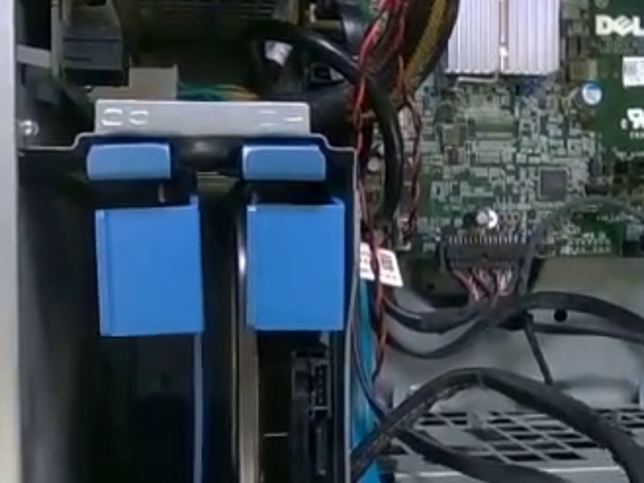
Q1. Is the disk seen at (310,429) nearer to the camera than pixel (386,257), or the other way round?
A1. disk seen at (310,429)

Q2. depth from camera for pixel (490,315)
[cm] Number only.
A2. 30.5

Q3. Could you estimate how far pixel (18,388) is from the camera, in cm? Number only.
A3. 14.2

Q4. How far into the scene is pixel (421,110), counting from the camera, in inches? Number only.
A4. 12.1

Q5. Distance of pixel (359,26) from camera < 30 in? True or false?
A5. True.

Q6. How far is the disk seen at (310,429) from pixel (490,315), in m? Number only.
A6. 0.156

